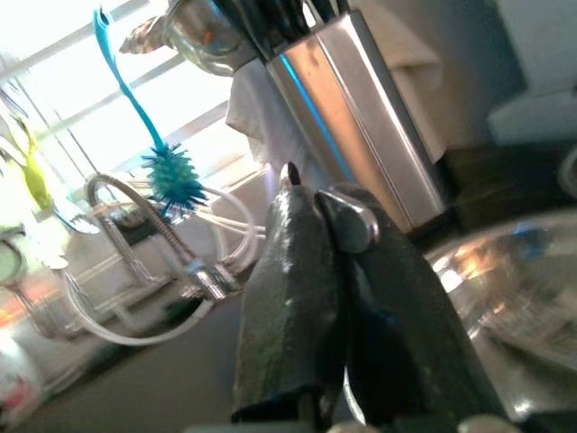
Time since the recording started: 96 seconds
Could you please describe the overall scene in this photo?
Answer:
This is a tilted, slightly blurry view of a kitchen counter area, with dark gripper fingers in the foreground. Behind them are a shiny metal container holding dark-handled items, a turquoise brush, a flexible metal hose and a bright window with horizontal bars. A shiny metal bowl or basin sits on the right.
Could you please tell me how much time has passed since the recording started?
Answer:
96 seconds have passed since the recording started.
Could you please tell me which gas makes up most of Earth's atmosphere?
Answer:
Nitrogen makes up most of Earth's atmosphere.
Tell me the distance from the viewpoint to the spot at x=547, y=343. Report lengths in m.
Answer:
0.159 m
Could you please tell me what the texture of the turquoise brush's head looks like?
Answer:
Spiky and bristly
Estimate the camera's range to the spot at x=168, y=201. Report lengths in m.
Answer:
0.404 m
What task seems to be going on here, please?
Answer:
A gripper seems to be working in a kitchen, though the exact task isn't clear from this photo.
